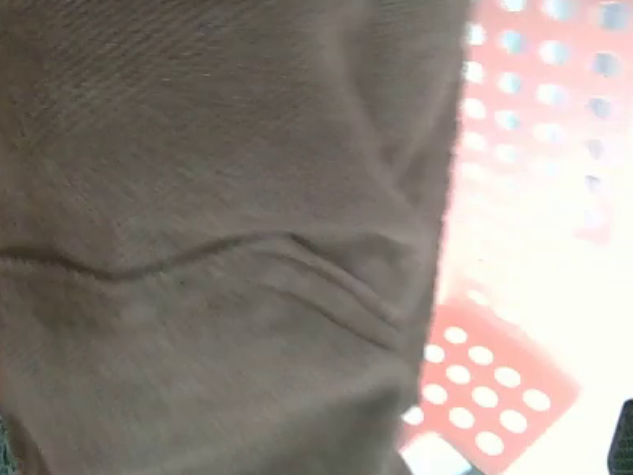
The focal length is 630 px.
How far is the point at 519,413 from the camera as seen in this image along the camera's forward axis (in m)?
0.277

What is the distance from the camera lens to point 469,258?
301 millimetres

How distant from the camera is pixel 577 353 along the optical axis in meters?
0.298

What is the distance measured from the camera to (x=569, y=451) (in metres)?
0.367

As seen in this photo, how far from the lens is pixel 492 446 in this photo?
265 mm

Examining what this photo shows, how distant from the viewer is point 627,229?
10.59 inches

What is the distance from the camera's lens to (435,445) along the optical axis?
263 millimetres

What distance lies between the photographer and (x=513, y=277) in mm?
289
